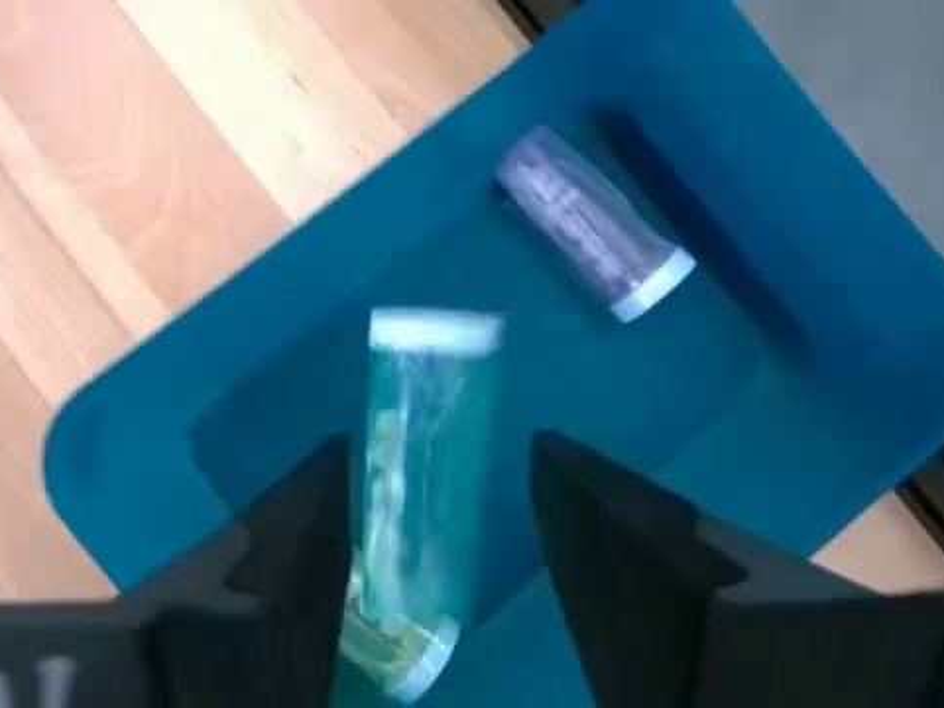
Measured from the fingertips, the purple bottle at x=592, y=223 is 11.1 cm away.
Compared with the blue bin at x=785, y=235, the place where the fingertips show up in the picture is lower.
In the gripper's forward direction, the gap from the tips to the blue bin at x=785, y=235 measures 7.4 cm.
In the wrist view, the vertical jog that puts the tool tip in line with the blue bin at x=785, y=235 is 2.6 cm up.
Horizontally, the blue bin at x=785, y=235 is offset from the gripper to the right.
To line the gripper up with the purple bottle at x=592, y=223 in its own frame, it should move 5.0 cm right and 2.5 cm up.
